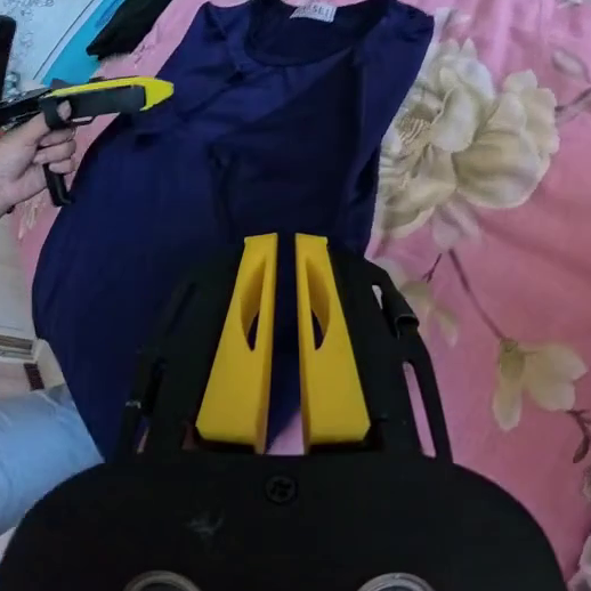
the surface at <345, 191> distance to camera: 230 mm.
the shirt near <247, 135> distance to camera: 296 mm.
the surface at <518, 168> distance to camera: 178 mm.
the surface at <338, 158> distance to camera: 246 mm.
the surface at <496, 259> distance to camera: 181 mm.
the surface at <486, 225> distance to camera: 187 mm.
